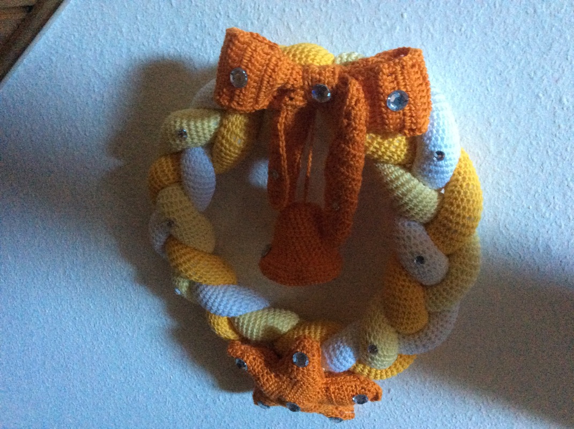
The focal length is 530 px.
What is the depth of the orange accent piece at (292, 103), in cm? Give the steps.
Edge pixels: (275, 43), (275, 282)
Physical size ≈ 23.9 cm
Size in pixels = 282 − 43 = 239 px
Depth = focal length × physical size / size in pixels = 530 × 23.9 / 239 = 53.0 cm
